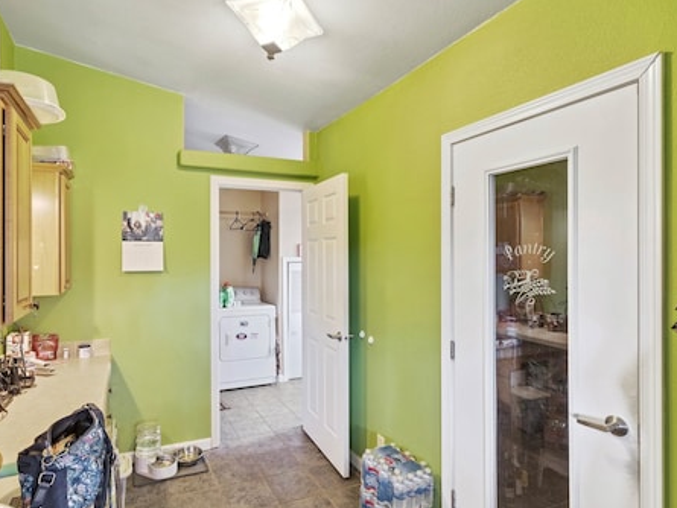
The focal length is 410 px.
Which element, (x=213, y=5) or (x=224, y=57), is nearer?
(x=213, y=5)

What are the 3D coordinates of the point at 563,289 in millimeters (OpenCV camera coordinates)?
(818, 132, 1664)

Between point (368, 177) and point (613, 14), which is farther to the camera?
point (368, 177)

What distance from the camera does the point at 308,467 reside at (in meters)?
2.86

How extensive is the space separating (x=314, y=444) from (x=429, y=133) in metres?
2.41

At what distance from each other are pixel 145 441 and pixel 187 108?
253cm

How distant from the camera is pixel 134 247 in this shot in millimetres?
2753

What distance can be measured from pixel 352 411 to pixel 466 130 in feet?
6.59

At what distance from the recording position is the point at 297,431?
3.45m

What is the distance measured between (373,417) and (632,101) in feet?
7.06

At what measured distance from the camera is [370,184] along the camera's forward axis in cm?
276

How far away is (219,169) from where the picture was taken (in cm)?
306

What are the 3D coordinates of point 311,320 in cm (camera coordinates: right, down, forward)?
(-24, 51, 320)

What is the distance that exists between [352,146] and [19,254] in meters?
2.16

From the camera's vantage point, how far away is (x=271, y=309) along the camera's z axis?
4.62 meters

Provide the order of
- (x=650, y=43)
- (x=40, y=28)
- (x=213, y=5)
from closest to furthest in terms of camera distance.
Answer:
(x=650, y=43) → (x=213, y=5) → (x=40, y=28)

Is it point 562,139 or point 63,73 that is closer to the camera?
point 562,139

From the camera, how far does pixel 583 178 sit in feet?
5.11

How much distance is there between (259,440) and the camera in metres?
3.24

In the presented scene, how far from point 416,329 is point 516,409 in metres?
0.63

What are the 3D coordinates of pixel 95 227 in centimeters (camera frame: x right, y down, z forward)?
(-169, -19, 263)

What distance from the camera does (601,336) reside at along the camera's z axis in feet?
5.01

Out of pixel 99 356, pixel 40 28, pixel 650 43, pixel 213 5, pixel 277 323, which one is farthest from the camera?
pixel 277 323
